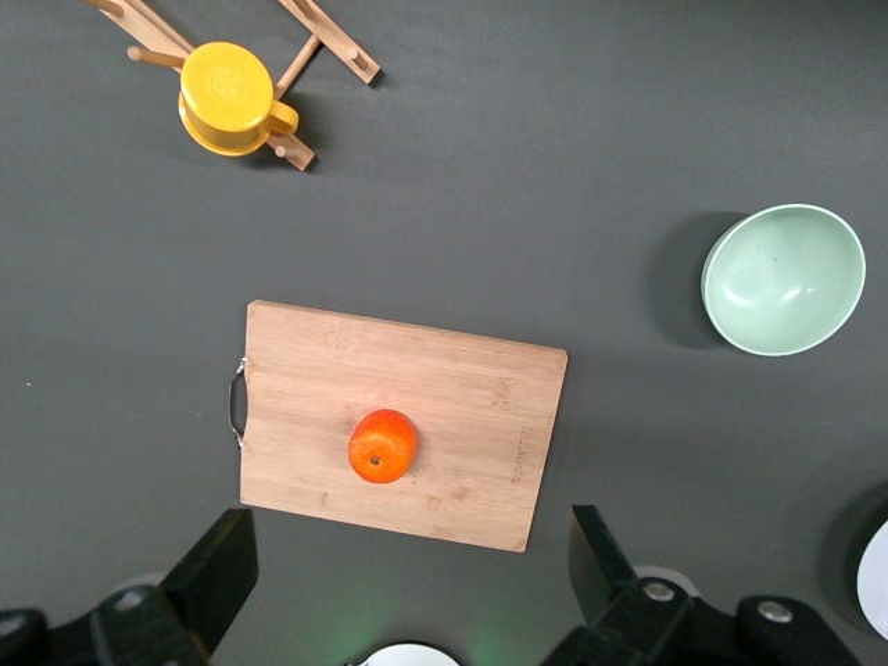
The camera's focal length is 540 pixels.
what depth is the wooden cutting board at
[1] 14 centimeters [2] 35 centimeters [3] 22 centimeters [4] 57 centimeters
[4]
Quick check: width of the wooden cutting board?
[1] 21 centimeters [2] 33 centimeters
[2]
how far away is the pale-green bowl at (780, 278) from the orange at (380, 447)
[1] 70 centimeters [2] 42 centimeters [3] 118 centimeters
[2]
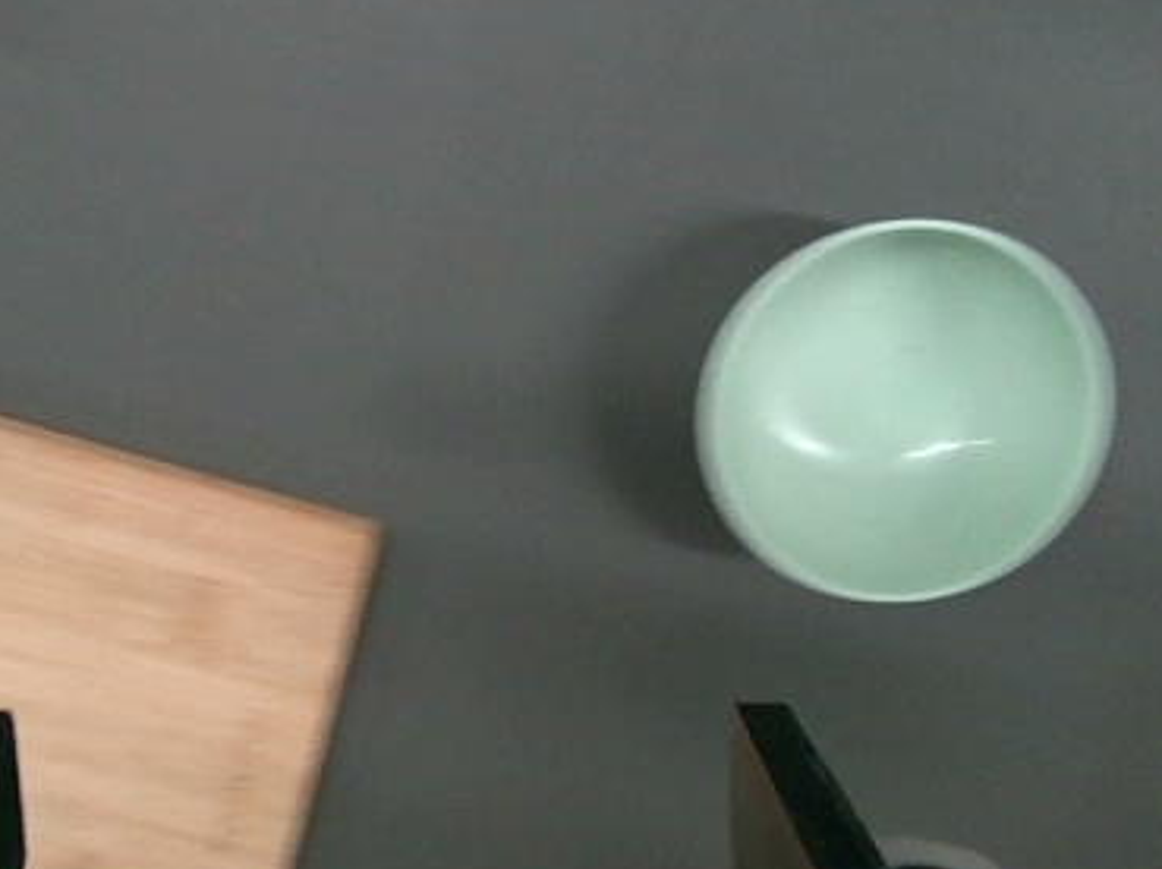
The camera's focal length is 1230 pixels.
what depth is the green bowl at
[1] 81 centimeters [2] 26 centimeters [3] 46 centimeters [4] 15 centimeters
[3]
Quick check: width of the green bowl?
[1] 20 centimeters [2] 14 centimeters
[2]
